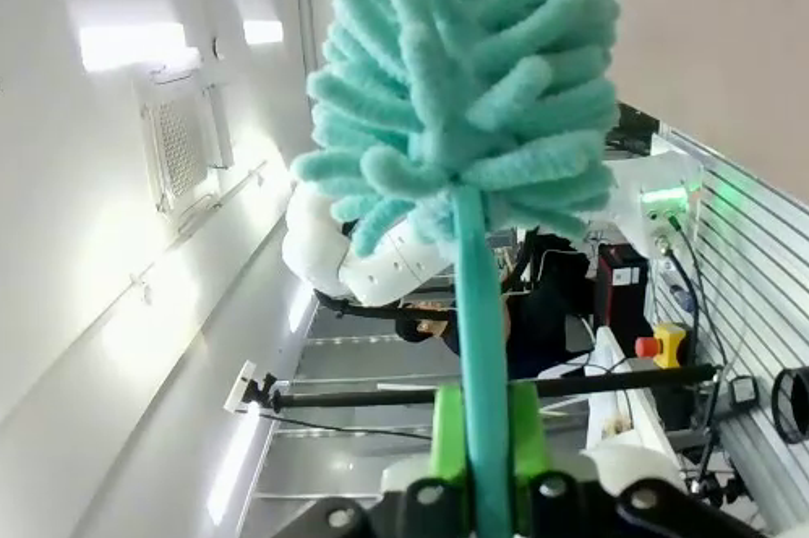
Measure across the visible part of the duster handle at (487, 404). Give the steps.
True span ≈ 1.0 cm
Endpoints: (464, 406), (508, 403)
Span in the image = √((508 − 464)² + (406 − 403)²) = 44 px
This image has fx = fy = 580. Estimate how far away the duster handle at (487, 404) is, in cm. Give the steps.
Distance from the camera = focal length × true span / span in the image = 580 × 1.0 / 44 = 13.2 cm
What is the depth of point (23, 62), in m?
1.664
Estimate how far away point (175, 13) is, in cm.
293.9
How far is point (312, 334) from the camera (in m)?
4.955
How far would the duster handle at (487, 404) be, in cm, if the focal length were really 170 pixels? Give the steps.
Distance from the camera = focal length × true span / span in the image = 170 × 1.0 / 44 = 3.9 cm
